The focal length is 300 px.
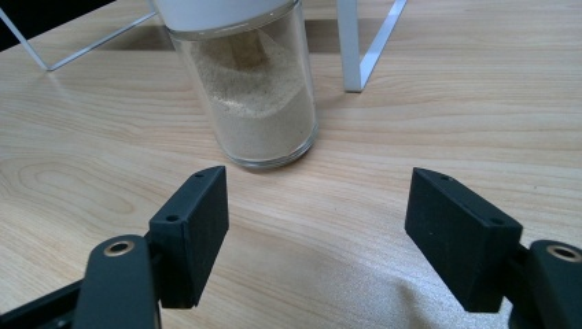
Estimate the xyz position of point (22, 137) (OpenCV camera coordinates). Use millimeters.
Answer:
(-217, -21, 240)

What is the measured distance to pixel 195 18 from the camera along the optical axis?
0.109 m

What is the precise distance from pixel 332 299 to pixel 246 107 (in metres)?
0.087

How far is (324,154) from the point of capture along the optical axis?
164 mm

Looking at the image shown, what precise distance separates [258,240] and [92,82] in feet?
0.900

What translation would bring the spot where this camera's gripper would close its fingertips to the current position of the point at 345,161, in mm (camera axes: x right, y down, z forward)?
(20, -8, 45)

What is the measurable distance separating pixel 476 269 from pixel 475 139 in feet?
0.356

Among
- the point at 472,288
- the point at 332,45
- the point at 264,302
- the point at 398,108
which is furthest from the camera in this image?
the point at 332,45

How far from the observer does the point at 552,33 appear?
21.2 centimetres

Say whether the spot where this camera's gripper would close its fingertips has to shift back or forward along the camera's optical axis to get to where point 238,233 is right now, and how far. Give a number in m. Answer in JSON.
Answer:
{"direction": "forward", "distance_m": 0.024}

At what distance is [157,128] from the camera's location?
0.700ft

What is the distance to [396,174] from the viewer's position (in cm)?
14.5

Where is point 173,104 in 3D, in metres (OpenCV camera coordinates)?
(-0.092, -0.047, 0.235)

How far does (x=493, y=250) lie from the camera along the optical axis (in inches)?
2.50

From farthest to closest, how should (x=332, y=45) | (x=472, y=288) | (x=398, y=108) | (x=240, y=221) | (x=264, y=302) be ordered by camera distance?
(x=332, y=45)
(x=398, y=108)
(x=240, y=221)
(x=264, y=302)
(x=472, y=288)

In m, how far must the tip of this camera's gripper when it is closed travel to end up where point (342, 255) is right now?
0.034

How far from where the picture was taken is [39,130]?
24.4cm

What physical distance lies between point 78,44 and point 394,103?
43.8cm

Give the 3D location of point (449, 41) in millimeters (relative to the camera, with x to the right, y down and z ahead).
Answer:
(123, -95, 230)

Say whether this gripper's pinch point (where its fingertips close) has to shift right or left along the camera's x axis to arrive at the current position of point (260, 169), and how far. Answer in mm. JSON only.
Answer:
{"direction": "left", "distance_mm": 25}

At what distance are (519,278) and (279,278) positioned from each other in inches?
3.14

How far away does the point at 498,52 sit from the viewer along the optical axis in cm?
20.6

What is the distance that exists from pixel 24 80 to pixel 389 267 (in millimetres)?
435

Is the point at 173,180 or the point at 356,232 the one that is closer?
the point at 356,232

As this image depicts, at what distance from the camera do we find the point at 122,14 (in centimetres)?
49.0

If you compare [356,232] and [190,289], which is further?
[356,232]

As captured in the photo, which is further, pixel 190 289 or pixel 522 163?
pixel 522 163
